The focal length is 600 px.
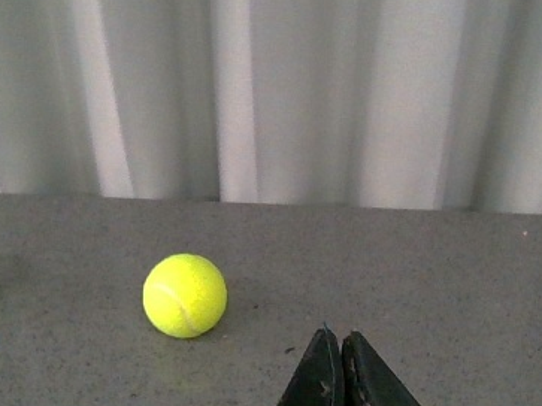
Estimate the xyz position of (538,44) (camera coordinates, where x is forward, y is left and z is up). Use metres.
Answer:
(0.594, -0.268, 0.160)

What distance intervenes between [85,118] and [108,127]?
0.036m

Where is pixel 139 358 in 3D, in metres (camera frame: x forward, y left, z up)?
(0.473, 0.105, -0.125)

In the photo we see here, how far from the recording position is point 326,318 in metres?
0.514

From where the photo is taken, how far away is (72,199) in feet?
2.266

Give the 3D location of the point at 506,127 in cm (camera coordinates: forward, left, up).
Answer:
(65.4, -26.1, 8.3)

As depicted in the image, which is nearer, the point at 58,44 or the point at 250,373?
the point at 250,373

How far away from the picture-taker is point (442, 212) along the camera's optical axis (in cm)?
67.5

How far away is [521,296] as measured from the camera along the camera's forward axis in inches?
21.43

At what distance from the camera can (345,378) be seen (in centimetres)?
8.7

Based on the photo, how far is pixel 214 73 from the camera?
24.31 inches

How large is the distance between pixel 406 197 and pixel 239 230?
0.197 meters

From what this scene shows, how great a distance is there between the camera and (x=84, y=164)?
0.712 meters

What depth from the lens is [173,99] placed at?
64.6 cm

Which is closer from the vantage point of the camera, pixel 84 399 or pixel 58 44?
pixel 84 399

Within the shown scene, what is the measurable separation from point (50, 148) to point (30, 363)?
31.2 centimetres

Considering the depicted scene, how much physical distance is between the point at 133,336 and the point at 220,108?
0.259 m

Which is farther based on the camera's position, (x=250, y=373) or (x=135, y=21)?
(x=135, y=21)

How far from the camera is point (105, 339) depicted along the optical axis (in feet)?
1.611

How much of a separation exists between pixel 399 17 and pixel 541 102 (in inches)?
7.02

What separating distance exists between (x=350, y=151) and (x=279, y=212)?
0.108 meters

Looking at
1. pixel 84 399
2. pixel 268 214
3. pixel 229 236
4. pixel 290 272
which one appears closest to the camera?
pixel 84 399

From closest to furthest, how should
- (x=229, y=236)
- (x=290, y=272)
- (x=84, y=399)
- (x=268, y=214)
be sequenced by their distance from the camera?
(x=84, y=399)
(x=290, y=272)
(x=229, y=236)
(x=268, y=214)
